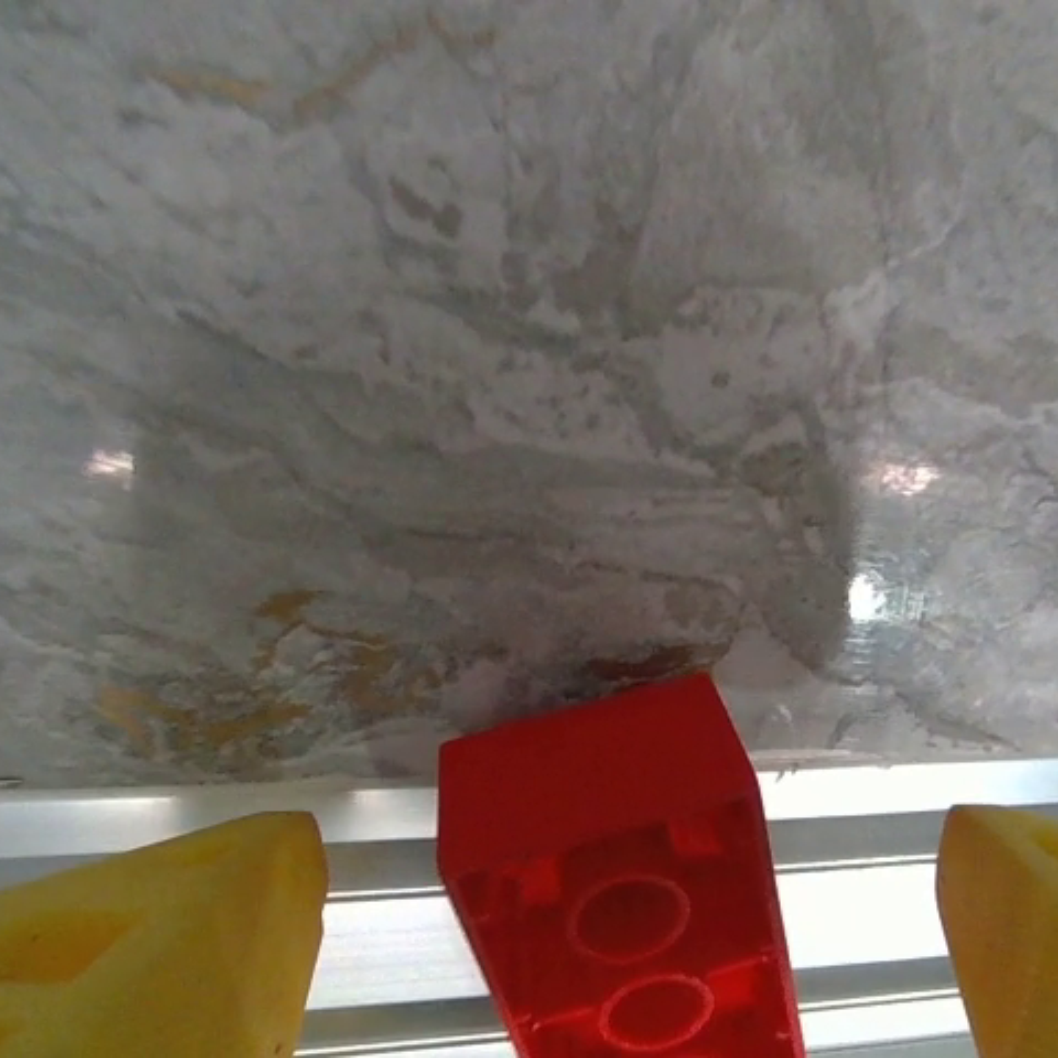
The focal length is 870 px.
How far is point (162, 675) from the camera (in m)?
0.093
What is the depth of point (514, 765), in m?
0.093
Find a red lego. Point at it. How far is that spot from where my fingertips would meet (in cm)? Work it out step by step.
Where the fingertips would meet: pixel (626, 855), depth ≈ 9.3 cm
Red lego: pixel (600, 827), depth ≈ 8.4 cm
Ahead = object depth - fingertip depth = 8.4 - 9.3 = -0.9 cm
Right of the fingertips ≈ -0.3 cm
Down from the fingertips ≈ -0.6 cm
Distance = sqrt(ahead^2 + right^2 + down^2) = sqrt((-0.9)^2 + (-0.3)^2 + (-0.6)^2) = 1.1 cm
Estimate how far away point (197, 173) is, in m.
0.075
